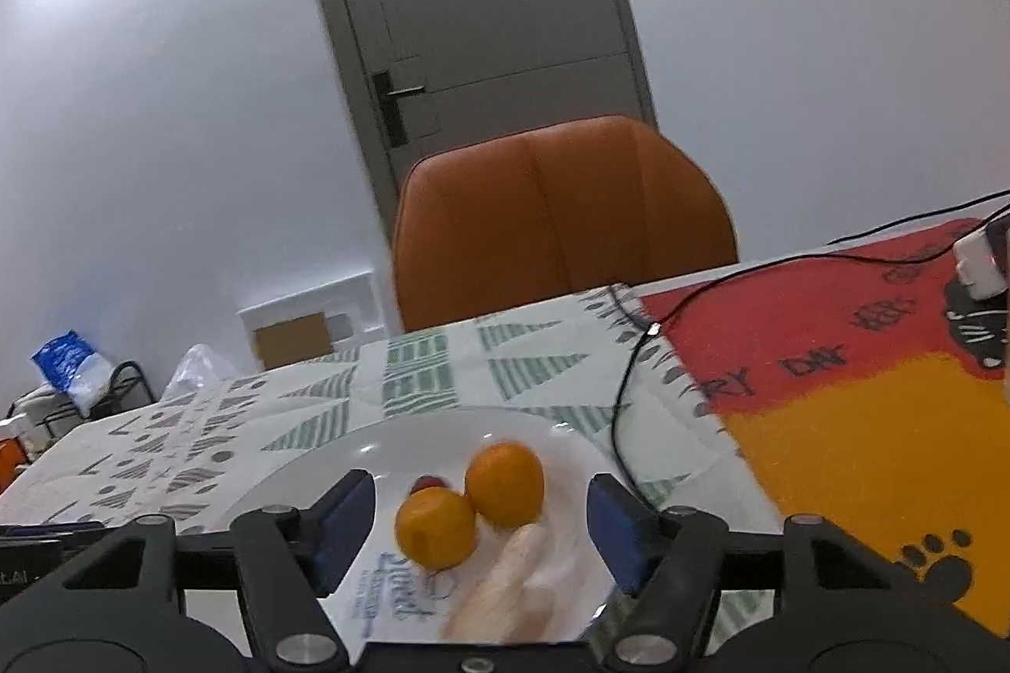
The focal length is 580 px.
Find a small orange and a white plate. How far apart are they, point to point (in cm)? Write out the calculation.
Small orange: at (506, 475), depth ≈ 25.6 cm
White plate: at (386, 597), depth ≈ 24.8 cm
Offset in the image plane ≈ 8.1 cm
Depth offset = 25.6 - 24.8 = 0.8 cm
Total distance = √(offset in the image plane² + depth offset²) = √(8.1² + 0.8²) = 8.1 cm
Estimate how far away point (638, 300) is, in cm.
48.4
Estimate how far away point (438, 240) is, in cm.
74.8
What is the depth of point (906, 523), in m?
0.201
